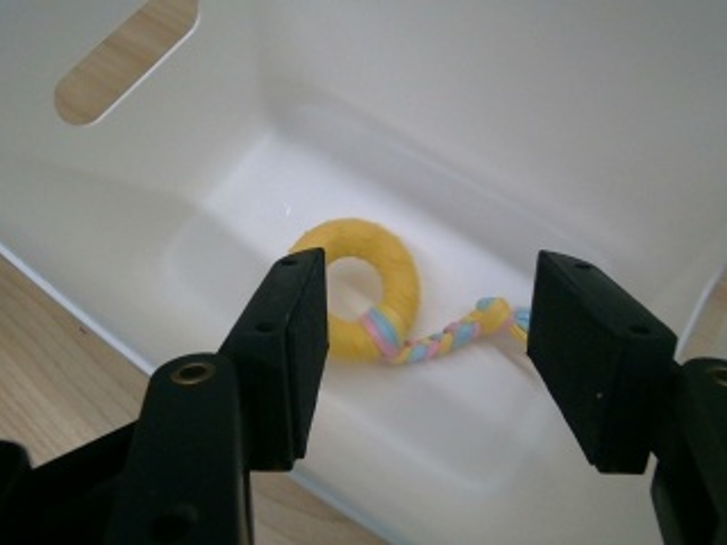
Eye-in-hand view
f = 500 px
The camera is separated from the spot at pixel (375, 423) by 248 mm.
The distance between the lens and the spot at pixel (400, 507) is 232 mm.
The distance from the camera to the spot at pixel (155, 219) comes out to 271 mm.
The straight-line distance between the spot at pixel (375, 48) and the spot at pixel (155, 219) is 148 mm.
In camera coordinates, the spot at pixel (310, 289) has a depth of 93 mm.
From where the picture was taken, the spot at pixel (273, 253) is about 283 mm away.
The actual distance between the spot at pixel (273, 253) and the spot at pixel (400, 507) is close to 149 mm.
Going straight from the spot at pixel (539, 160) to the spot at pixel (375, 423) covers 157 mm.
